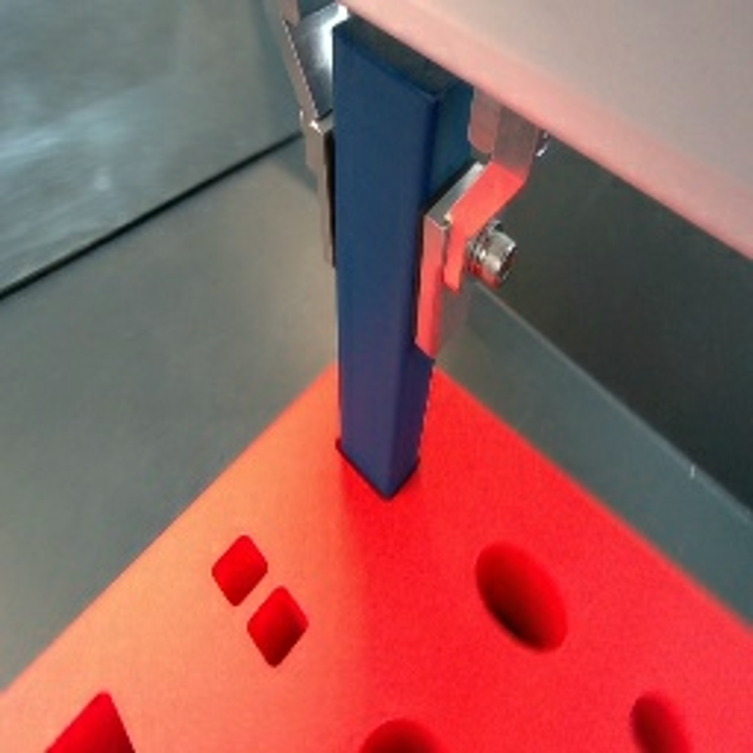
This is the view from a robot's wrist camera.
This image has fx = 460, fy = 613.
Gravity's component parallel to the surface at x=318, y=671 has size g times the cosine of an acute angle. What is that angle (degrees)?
90
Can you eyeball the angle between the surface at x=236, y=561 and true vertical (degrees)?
14
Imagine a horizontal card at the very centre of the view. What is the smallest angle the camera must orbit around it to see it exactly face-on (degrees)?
42
